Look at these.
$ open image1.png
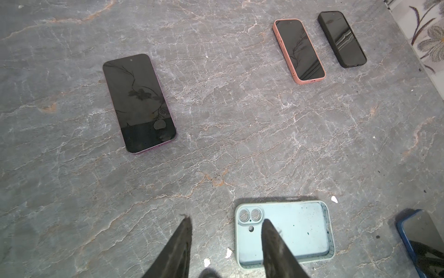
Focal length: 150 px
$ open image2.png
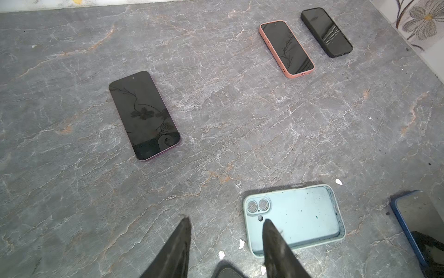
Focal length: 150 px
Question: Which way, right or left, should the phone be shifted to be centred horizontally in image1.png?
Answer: Right

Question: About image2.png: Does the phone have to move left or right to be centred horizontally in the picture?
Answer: Right

